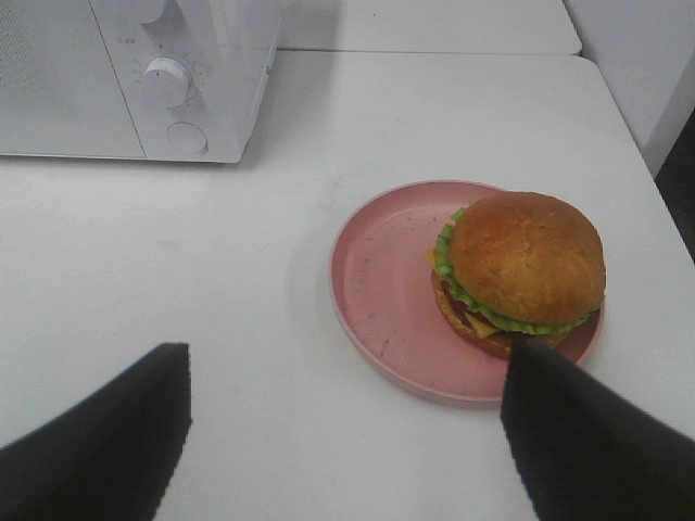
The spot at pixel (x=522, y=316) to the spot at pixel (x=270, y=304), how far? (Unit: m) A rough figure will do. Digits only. 0.19
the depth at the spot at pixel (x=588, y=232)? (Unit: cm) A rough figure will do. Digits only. 35
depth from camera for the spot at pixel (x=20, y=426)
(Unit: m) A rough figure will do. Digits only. 0.37
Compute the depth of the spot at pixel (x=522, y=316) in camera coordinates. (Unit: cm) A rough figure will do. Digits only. 34
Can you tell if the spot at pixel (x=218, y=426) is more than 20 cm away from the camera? Yep
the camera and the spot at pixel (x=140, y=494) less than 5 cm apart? Nope
